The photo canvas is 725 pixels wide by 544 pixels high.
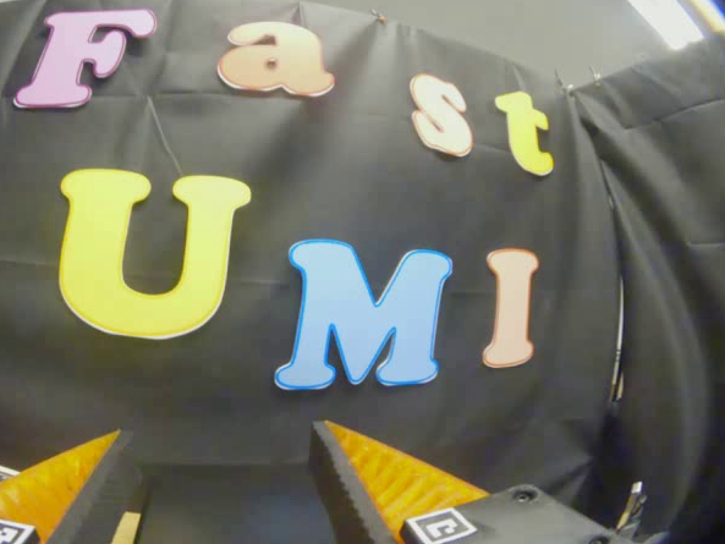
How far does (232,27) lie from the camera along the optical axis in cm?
70.1

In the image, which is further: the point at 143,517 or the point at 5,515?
the point at 143,517

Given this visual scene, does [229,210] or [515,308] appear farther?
[515,308]

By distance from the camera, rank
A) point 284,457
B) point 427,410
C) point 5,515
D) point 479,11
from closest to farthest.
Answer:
1. point 5,515
2. point 284,457
3. point 427,410
4. point 479,11

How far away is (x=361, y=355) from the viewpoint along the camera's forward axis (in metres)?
0.745

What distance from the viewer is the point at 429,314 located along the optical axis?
809 millimetres

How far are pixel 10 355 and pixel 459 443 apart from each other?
0.975 meters

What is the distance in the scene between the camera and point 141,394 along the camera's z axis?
574 mm

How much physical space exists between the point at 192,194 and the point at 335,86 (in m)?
0.429

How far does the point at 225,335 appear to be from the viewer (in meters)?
0.640

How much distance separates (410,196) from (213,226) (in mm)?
414

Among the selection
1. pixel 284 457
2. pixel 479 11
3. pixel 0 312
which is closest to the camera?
pixel 0 312

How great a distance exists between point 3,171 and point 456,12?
235.8 cm

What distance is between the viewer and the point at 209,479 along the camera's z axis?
0.546 metres

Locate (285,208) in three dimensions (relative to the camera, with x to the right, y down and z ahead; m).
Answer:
(-0.140, -0.134, 0.707)

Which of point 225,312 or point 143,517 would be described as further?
point 225,312

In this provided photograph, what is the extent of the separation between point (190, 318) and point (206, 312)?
30mm

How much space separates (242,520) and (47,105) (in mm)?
935

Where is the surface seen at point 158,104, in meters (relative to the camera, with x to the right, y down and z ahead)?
(-0.373, -0.382, 0.625)

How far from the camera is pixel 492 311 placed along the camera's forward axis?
88.0 cm

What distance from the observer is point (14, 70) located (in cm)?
49.3

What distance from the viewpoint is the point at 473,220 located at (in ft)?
2.886

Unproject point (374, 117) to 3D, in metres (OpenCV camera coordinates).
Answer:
(0.049, -0.374, 0.804)
